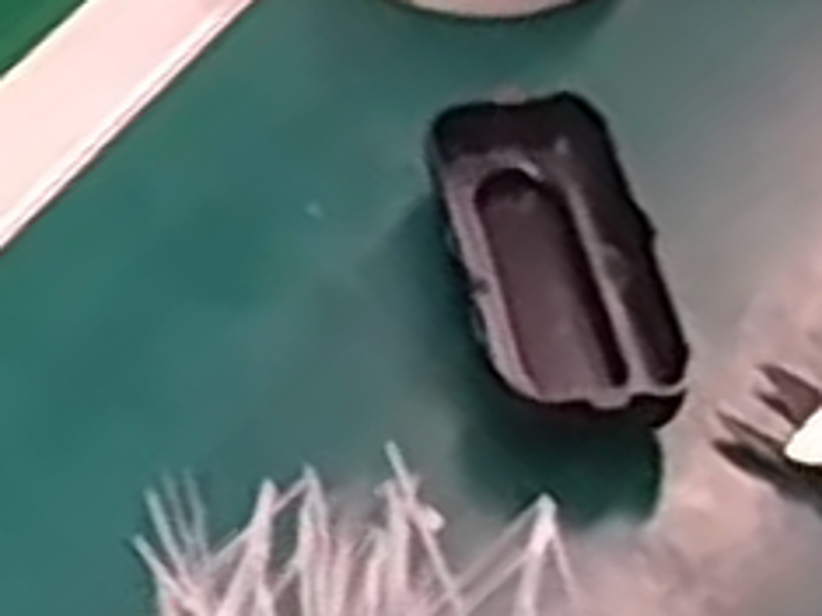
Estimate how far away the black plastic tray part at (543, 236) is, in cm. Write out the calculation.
Endpoints: (508, 100), (605, 417)
True span ≈ 8.8 cm
Apparent span = √((605 - 508)² + (417 - 100)²) = 332 px
Focal length ≈ 2260 px
Depth = focal length × true span / apparent span = 2260 × 8.8 / 332 = 59.9 cm
